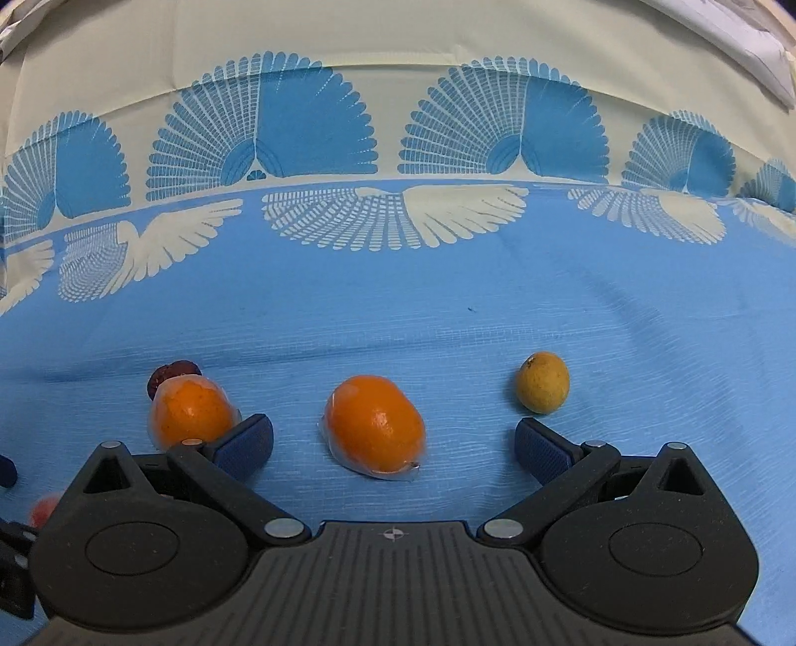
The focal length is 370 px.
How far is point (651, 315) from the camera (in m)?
0.196
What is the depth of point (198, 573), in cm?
4.1
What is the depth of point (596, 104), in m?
0.348
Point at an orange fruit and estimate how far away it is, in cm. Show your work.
Pixel: (371, 420)
Edges: (335, 389), (417, 461)
Apparent span = √((417 - 335)² + (461 - 389)²) = 109 px
Physical span ≈ 4.0 cm
Distance = focal length · physical span / apparent span = 370 · 4.0 / 109 = 13.6 cm
